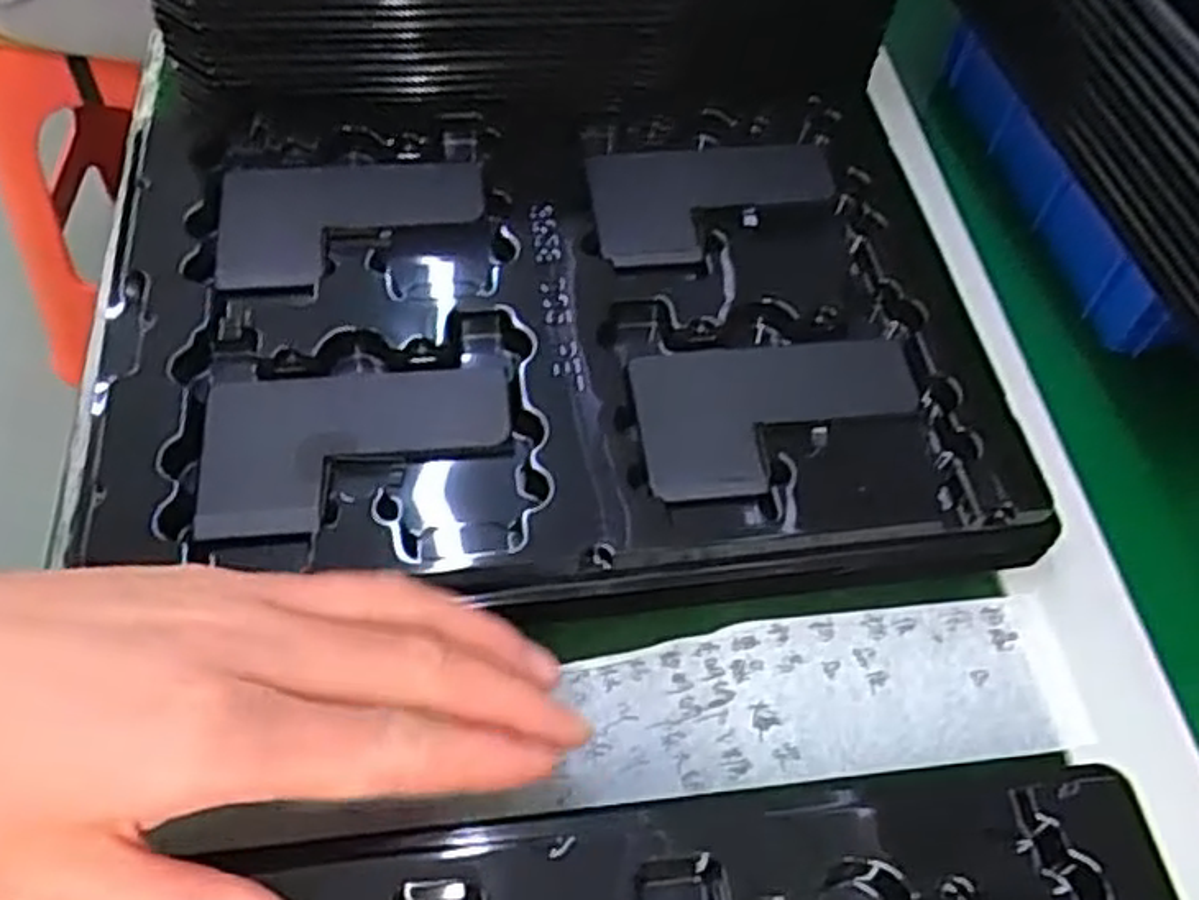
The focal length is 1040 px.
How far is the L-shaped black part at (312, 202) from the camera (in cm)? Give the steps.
Opposite edges: (218, 228), (481, 215)
Physical span ≈ 9.8 cm
Span in the image = √((481 - 218)² + (228 - 215)²) = 263 px
Distance = focal length × physical span / span in the image = 1040 × 9.8 / 263 = 38.8 cm
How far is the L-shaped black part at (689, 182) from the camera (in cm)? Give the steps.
Opposite edges: (592, 209), (832, 195)
Physical span ≈ 9.3 cm
Span in the image = √((832 - 592)² + (209 - 195)²) = 240 px
Distance = focal length × physical span / span in the image = 1040 × 9.3 / 240 = 40.3 cm
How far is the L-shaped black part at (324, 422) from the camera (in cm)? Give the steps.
Opposite edges: (200, 460), (509, 438)
Physical span ≈ 9.7 cm
Span in the image = √((509 - 200)² + (460 - 438)²) = 310 px
Distance = focal length × physical span / span in the image = 1040 × 9.7 / 310 = 32.5 cm
